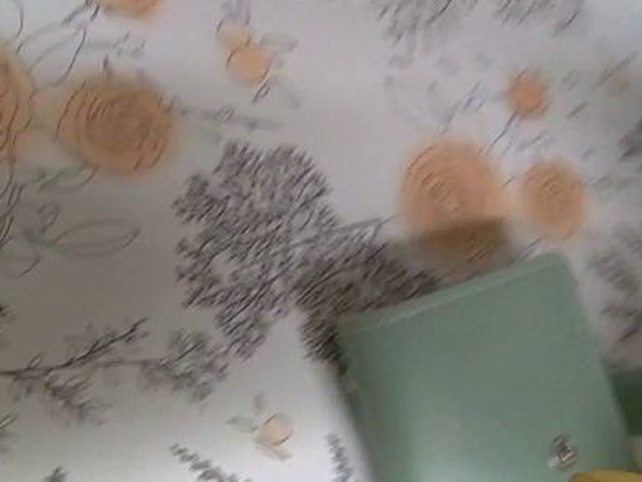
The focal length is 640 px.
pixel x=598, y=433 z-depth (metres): 0.179
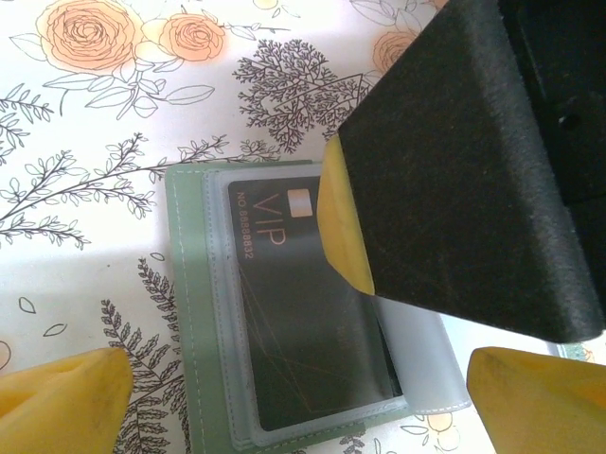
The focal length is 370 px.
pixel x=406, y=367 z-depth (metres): 0.128
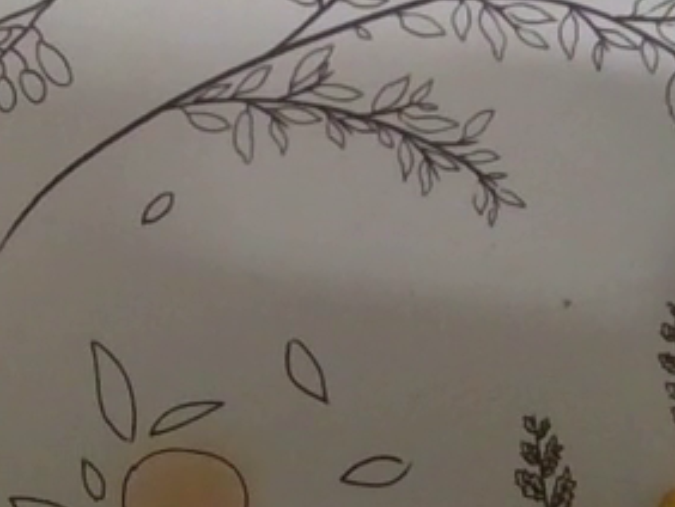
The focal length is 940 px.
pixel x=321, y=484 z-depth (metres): 0.096
